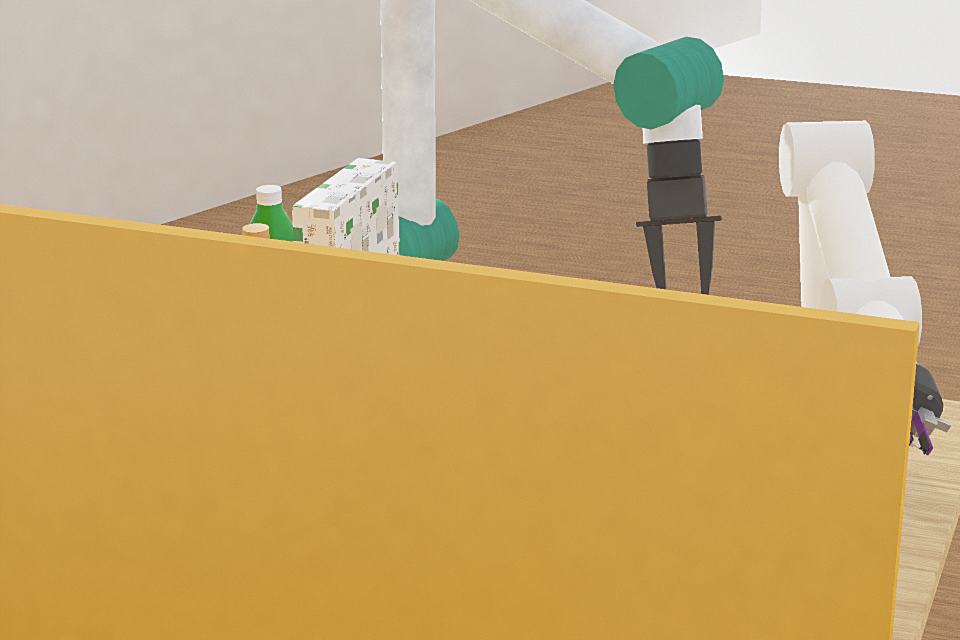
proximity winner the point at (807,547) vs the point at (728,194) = point at (807,547)
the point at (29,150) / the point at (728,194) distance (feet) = 7
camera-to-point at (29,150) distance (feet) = 16
